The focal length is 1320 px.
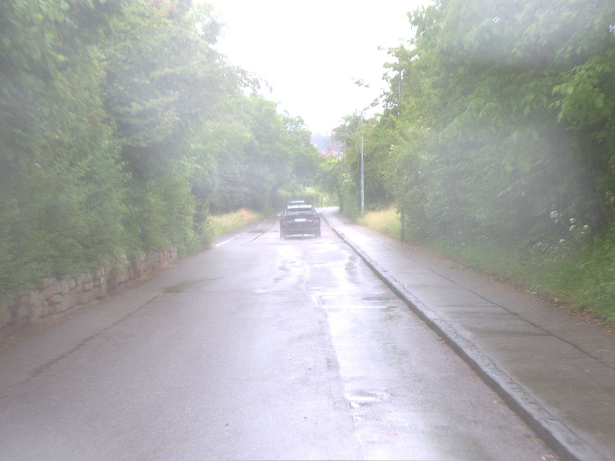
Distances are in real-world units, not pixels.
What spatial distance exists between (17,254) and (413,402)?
4.66 meters

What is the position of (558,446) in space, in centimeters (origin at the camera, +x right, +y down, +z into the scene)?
(155, 132, 809)

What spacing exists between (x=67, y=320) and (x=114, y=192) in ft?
10.2

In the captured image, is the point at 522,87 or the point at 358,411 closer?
the point at 358,411

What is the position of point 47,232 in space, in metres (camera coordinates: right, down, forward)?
(-2.97, 0.03, 15.05)

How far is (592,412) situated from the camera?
356 inches

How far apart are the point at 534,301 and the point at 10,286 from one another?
7.94 m

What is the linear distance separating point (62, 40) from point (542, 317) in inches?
284

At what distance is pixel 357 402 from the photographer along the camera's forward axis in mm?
10575

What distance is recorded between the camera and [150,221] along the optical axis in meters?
24.3

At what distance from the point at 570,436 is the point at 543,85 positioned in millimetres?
9611

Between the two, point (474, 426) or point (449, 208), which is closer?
point (474, 426)

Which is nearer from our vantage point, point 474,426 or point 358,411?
point 474,426

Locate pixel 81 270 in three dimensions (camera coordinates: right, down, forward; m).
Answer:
(-3.03, 0.53, 17.70)

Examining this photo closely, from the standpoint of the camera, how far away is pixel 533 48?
1649 cm

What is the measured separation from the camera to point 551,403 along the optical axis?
944 centimetres

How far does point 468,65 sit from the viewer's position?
1740cm

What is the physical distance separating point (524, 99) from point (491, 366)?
6.06m

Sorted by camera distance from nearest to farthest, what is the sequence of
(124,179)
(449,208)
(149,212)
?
(124,179)
(149,212)
(449,208)

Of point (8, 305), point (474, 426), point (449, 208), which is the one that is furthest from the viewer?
point (449, 208)

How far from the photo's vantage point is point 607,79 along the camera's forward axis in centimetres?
1577

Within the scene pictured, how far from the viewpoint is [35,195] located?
15033mm

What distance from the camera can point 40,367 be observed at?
13.1 m
